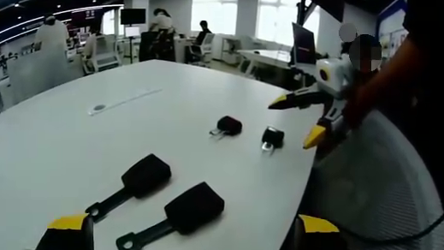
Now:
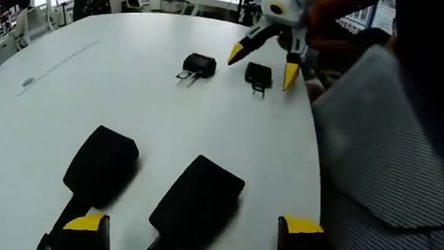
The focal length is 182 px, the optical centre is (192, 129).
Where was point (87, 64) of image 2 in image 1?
[149, 108]
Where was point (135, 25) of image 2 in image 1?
[191, 80]
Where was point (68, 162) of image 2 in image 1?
[125, 169]
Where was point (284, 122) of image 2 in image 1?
[280, 175]
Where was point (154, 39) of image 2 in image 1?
[203, 97]
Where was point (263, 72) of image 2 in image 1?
[277, 135]
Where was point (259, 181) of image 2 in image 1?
[242, 209]
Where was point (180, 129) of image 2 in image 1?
[201, 167]
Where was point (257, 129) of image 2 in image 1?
[255, 177]
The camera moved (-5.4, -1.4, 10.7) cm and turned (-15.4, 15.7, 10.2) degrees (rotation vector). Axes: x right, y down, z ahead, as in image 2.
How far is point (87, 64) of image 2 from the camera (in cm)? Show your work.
Match in image 1: (149, 108)
Lens distortion: too large to triangulate
Depth by eye ≈ 32.1 cm
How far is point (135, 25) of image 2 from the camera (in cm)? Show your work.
Match in image 1: (191, 80)
Lens distortion: too large to triangulate
Depth by eye ≈ 54.1 cm
